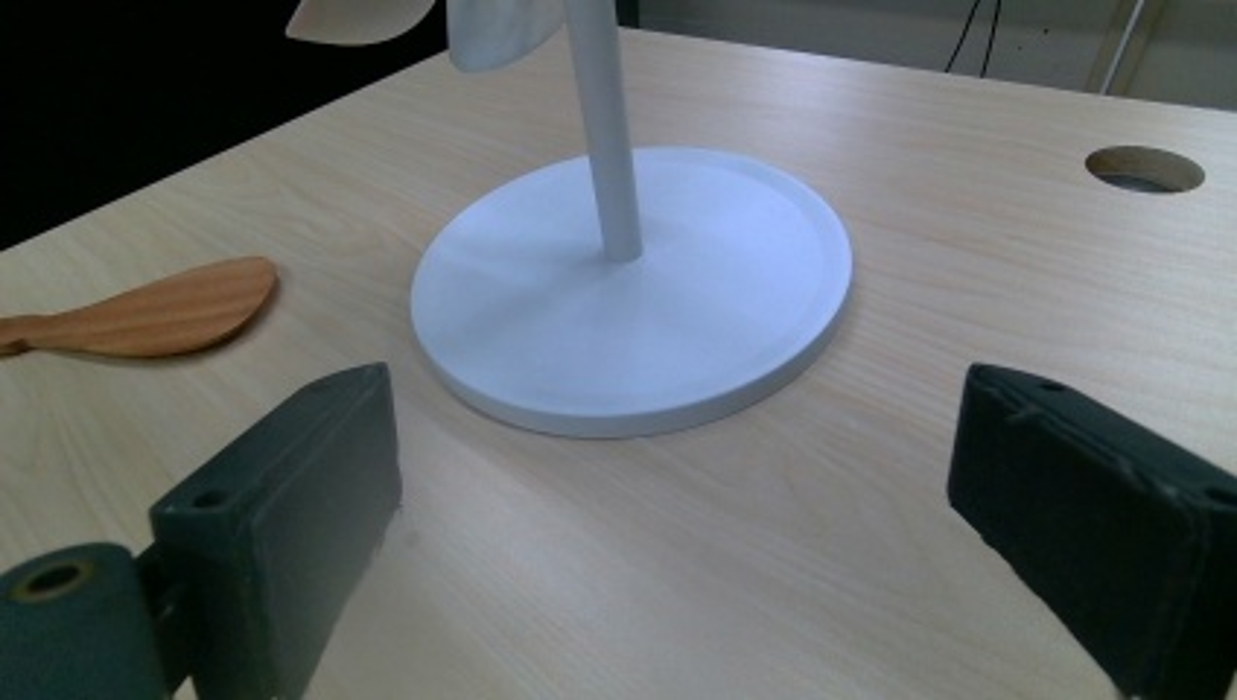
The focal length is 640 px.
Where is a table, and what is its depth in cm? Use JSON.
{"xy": [902, 406], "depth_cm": 23.3}
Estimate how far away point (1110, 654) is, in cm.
6.2
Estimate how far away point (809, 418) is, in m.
0.235
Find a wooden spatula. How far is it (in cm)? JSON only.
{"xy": [156, 310], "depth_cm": 32.9}
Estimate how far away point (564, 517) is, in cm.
21.7
